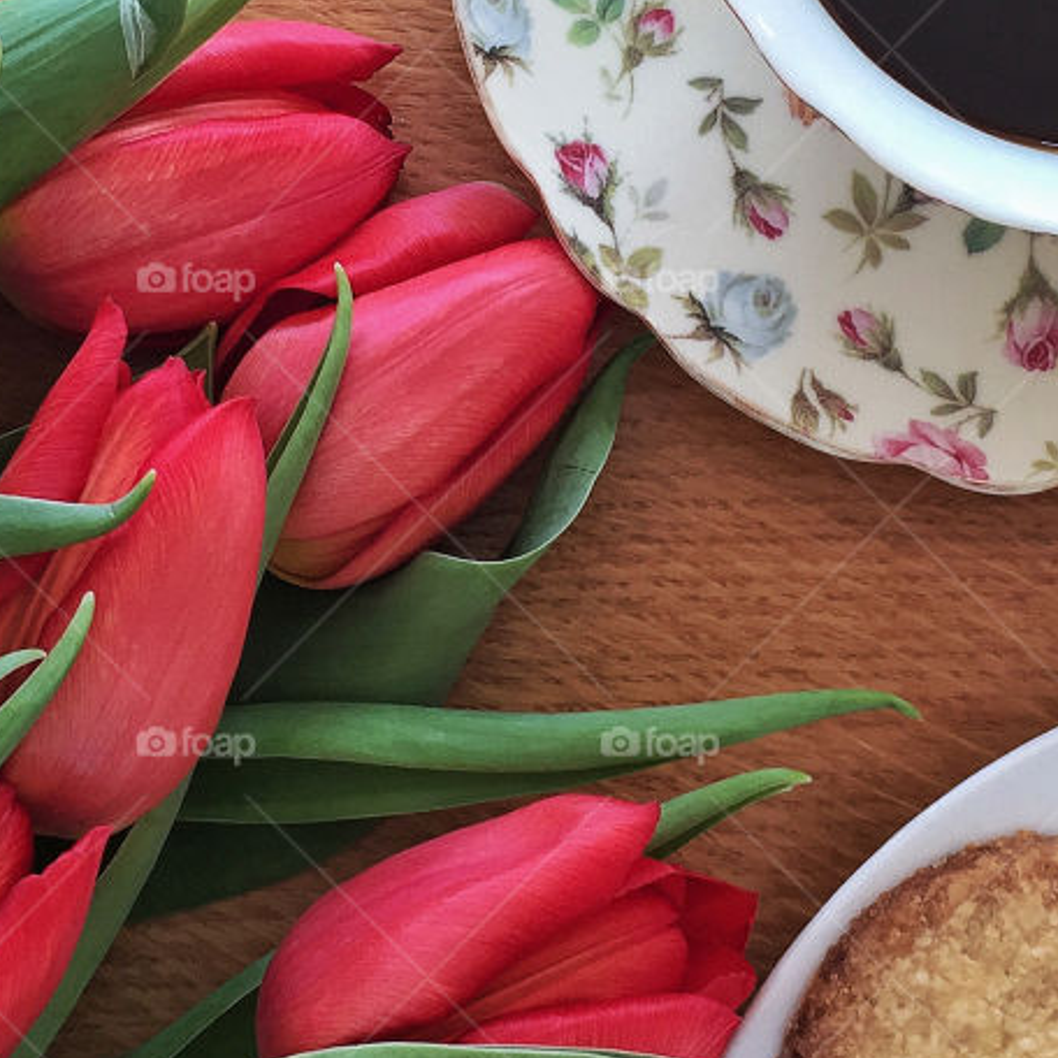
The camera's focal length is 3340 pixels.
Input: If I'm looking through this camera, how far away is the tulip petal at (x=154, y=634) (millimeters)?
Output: It's roughly 377mm from the lens.
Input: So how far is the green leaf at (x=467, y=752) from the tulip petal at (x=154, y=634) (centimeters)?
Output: Approximately 5.3cm.
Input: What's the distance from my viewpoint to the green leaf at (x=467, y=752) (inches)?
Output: Approximately 16.1in.
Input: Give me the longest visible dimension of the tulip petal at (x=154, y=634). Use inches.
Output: Looks like 2.0in.
